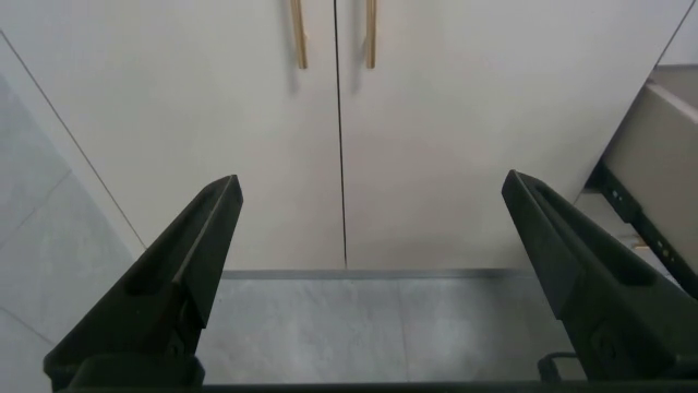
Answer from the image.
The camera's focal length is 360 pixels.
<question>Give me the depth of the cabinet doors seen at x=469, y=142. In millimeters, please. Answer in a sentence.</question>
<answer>The cabinet doors seen at x=469, y=142 lie at roughly 487 mm from the camera.</answer>
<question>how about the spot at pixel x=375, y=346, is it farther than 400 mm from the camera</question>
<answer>Yep.</answer>
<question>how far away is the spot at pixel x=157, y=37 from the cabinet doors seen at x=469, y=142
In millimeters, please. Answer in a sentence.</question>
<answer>The cabinet doors seen at x=469, y=142 and the spot at pixel x=157, y=37 sit about 410 mm from each other.</answer>
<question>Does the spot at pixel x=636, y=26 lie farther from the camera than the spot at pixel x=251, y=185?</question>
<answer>Nope.</answer>
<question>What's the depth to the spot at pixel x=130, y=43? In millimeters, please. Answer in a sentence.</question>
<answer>The spot at pixel x=130, y=43 lies at roughly 410 mm from the camera.</answer>
